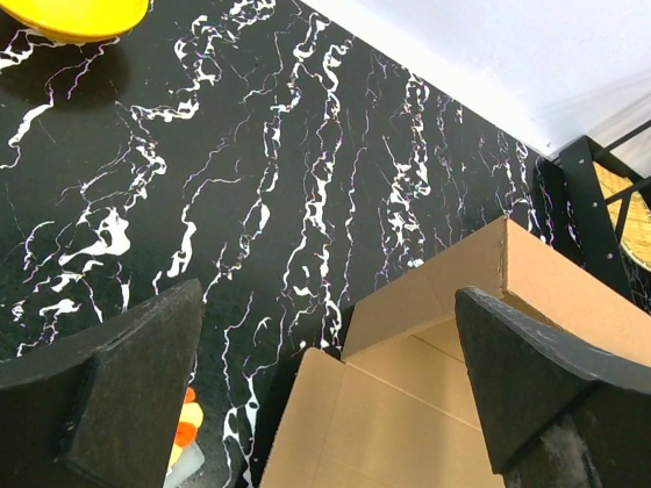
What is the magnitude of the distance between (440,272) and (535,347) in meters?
0.243

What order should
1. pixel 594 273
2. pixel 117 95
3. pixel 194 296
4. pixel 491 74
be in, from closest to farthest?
pixel 194 296 < pixel 117 95 < pixel 594 273 < pixel 491 74

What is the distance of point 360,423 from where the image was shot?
38.1cm

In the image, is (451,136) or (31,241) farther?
(451,136)

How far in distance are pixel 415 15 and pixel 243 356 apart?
508 millimetres

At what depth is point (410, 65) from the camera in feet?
2.130

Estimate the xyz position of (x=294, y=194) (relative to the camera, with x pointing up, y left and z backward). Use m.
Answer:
(0.049, 0.030, -0.450)

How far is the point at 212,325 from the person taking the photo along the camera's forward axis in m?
0.355

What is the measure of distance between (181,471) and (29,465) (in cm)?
25.8

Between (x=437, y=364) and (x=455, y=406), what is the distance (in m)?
0.042

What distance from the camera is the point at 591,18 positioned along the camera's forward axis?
22.62 inches

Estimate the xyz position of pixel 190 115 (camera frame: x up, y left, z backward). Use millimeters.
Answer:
(121, 127, -427)

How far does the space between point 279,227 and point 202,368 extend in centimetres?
14.7

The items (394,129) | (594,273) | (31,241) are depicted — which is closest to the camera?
(31,241)

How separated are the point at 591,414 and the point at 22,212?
0.363m

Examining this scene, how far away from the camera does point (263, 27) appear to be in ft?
1.738

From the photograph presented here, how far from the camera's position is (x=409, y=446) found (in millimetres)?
394

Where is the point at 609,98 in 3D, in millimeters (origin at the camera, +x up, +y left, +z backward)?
(225, -438, -677)

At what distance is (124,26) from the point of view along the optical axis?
0.372 metres

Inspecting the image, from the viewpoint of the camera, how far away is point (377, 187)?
513 mm

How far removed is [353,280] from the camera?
1.452 feet

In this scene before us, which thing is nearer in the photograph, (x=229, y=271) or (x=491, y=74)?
(x=229, y=271)

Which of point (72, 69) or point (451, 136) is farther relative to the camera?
point (451, 136)
